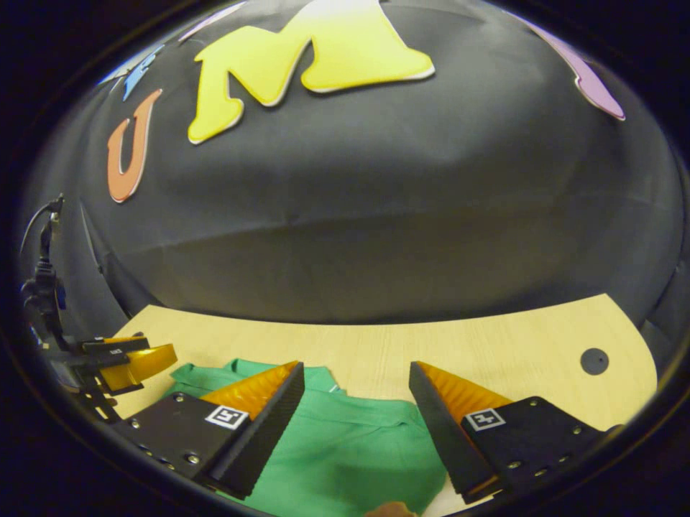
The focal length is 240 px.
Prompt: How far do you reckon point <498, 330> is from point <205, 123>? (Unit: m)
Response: about 0.526 meters

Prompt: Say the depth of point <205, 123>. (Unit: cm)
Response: about 23.3 centimeters

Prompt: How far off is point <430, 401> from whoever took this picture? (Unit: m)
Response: about 0.090 meters

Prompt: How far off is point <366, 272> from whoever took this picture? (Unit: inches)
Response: about 11.3 inches

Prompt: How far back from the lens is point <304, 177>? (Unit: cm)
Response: about 24.1 centimeters

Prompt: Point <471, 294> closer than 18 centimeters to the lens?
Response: no

